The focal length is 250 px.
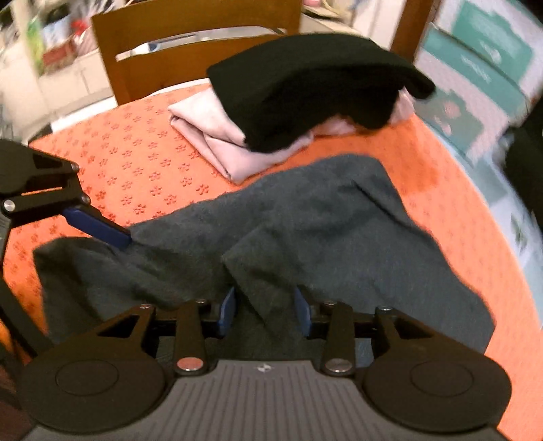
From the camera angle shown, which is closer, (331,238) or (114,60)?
(331,238)

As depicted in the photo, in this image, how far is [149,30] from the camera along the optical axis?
329mm

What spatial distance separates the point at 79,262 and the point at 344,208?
199 mm

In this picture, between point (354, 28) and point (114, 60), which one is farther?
point (354, 28)

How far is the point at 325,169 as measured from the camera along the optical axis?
0.188m

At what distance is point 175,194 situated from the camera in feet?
0.689

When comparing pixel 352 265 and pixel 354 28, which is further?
pixel 354 28

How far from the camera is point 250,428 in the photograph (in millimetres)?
36

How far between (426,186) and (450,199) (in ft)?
0.124

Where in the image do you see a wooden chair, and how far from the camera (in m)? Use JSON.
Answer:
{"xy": [192, 47], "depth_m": 0.402}

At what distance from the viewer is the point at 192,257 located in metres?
0.169

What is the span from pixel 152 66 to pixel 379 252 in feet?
1.697

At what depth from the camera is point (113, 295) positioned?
150mm

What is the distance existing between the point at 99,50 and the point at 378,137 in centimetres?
50.1

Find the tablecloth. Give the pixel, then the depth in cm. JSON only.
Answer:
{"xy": [142, 152], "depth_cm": 23.2}

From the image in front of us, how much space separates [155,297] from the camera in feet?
0.498

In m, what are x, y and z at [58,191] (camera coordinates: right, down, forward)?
(-0.132, -0.025, 0.117)

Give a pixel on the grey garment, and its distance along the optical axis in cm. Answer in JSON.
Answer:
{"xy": [305, 230], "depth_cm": 17.2}

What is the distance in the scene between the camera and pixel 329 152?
249mm

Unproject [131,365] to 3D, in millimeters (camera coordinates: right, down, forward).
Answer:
(-34, 33, 50)
